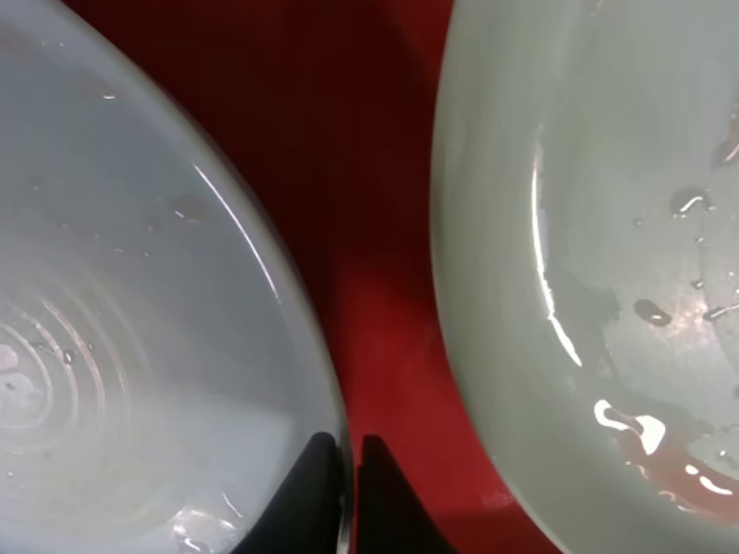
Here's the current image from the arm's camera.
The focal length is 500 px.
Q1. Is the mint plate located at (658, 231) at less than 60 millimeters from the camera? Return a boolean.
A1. False

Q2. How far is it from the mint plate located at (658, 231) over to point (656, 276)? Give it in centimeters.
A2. ~0.8 centimeters

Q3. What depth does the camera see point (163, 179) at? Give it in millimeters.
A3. Roughly 95 millimeters.

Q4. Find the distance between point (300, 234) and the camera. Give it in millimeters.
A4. That's 95 millimeters.

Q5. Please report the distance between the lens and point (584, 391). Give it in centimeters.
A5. Around 9.1 centimeters.

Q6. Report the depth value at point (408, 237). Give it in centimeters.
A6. 9.1 centimeters or so.

